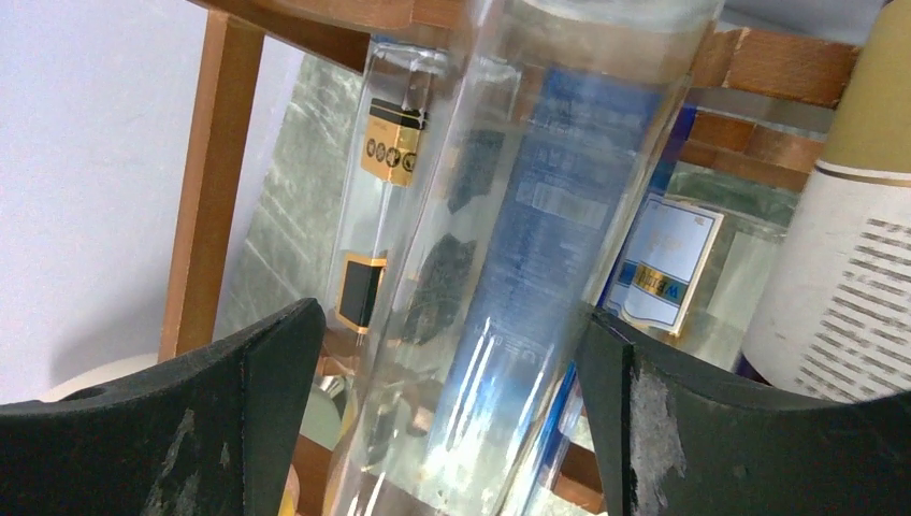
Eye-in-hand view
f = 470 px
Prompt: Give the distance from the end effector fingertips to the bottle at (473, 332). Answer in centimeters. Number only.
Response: 2.3

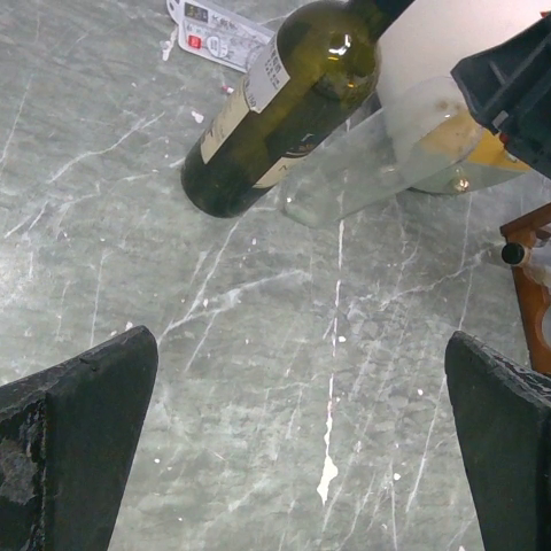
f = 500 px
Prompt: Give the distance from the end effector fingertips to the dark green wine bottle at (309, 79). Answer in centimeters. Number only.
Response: 21.6

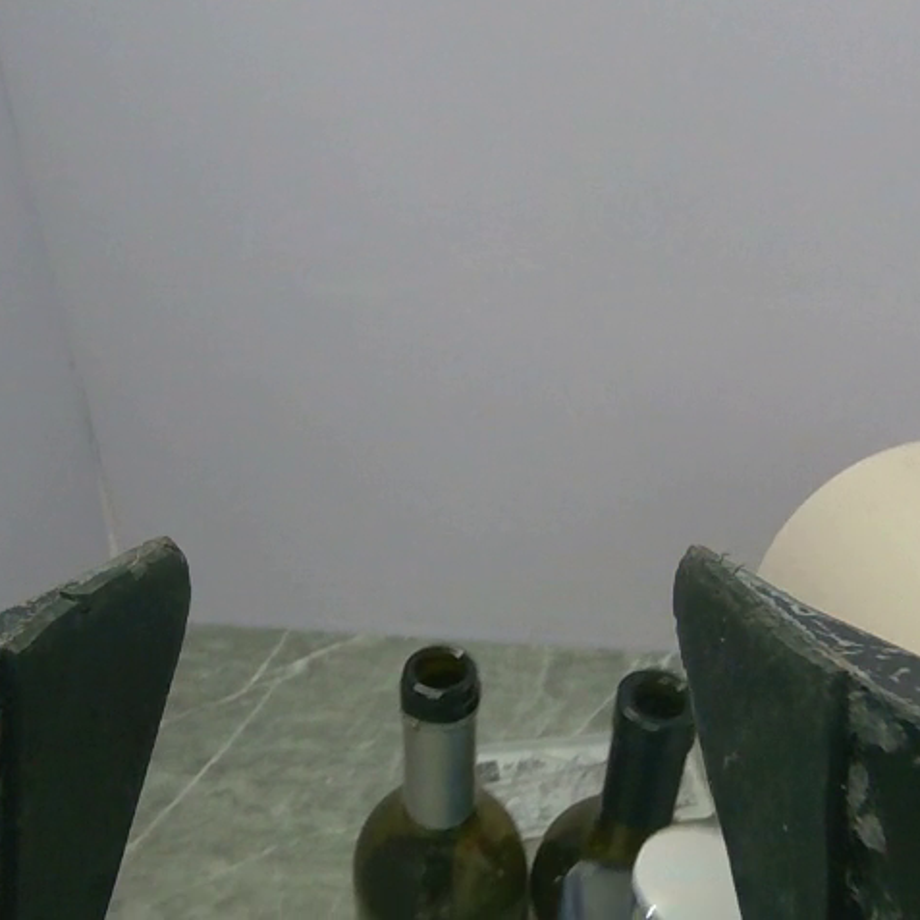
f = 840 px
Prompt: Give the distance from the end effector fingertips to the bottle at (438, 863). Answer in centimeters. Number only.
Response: 22.1

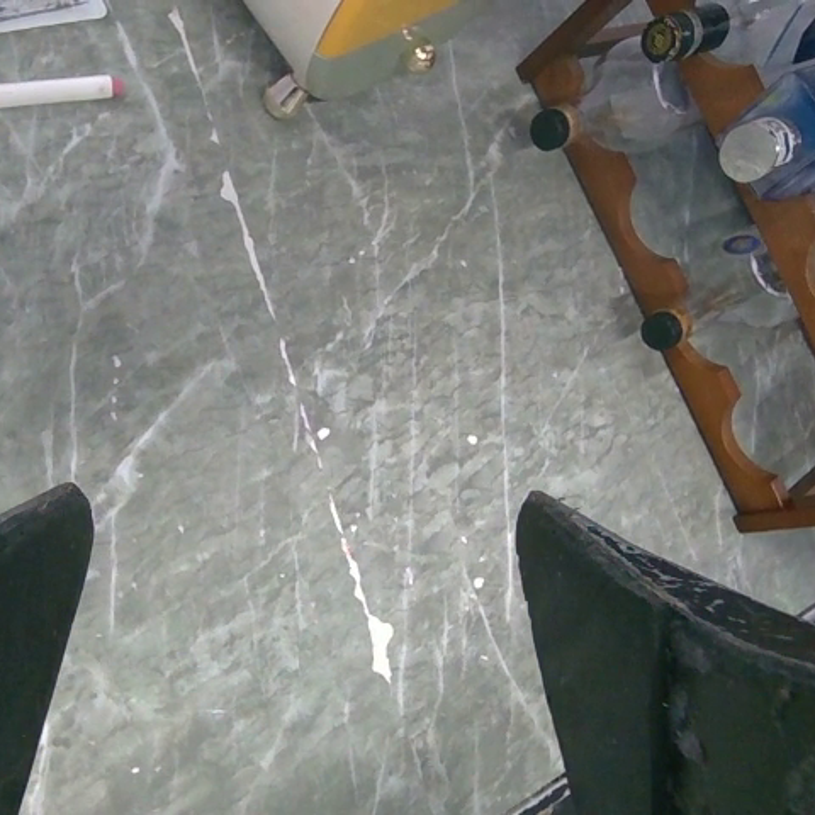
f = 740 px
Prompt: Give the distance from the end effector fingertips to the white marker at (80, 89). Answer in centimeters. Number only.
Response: 36.9

